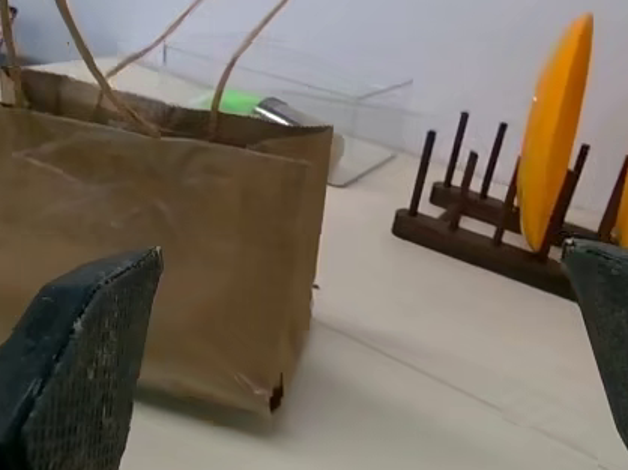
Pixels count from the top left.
The surface at (413,62) sits 68.5 centimeters from the camera.
The surface at (6,388) sits 6.2 centimeters from the camera.
The surface at (182,437) sits 27.4 centimeters from the camera.
The surface at (586,292) sits 9.5 centimeters from the camera.
The surface at (367,188) sits 59.6 centimeters from the camera.
The surface at (120,144) sits 24.9 centimeters from the camera.
